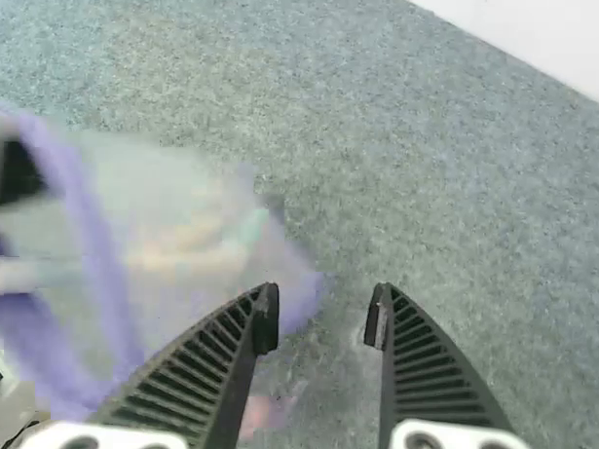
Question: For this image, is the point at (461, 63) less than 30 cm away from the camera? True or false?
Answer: False.

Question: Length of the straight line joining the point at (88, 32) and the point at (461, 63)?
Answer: 39.9 cm.

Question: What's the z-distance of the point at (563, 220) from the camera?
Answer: 37.6 cm.

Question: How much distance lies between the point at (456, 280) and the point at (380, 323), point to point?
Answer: 25.6 cm.

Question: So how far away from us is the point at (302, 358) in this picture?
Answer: 32.6 cm.

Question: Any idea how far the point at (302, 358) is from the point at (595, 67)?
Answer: 37.6 cm.

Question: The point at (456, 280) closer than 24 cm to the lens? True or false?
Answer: False.

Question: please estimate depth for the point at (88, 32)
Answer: 48.0 cm.

